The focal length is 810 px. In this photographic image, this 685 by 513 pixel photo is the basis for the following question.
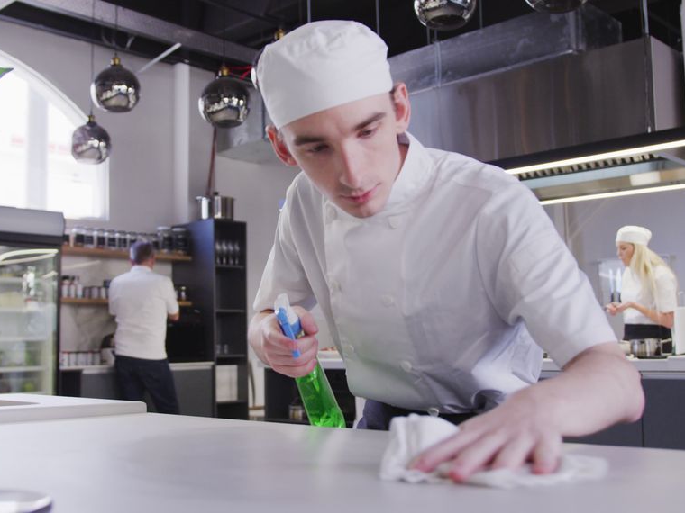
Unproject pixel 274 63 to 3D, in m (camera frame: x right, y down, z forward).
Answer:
(-0.11, -0.32, 1.35)

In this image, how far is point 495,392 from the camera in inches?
53.1

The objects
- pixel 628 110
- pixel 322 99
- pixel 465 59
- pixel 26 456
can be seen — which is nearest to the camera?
pixel 26 456

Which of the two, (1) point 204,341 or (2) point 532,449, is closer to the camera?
(2) point 532,449

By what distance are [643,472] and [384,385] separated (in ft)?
2.32

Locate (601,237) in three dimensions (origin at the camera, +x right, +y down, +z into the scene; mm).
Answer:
(2032, -152, 6411)

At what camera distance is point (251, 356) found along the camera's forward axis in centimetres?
806

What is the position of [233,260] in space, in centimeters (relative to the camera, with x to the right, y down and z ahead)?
(-97, 4, 727)

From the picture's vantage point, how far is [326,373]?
14.4ft

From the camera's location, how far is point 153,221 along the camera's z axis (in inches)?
292

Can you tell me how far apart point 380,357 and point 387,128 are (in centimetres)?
40

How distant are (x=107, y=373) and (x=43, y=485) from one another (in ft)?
18.7

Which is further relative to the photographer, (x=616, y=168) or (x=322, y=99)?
(x=616, y=168)

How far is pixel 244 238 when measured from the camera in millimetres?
7335

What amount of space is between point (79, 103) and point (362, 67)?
6.13m

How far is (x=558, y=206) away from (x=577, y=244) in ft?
1.10

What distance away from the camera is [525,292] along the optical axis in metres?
1.12

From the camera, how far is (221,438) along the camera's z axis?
1110 millimetres

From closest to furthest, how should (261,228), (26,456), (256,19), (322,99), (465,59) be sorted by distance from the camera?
(26,456), (322,99), (465,59), (256,19), (261,228)

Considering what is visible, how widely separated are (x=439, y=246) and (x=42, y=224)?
509cm

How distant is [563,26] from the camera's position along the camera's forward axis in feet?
15.9

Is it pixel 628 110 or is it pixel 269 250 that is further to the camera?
pixel 269 250

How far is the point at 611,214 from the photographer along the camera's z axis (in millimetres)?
6405
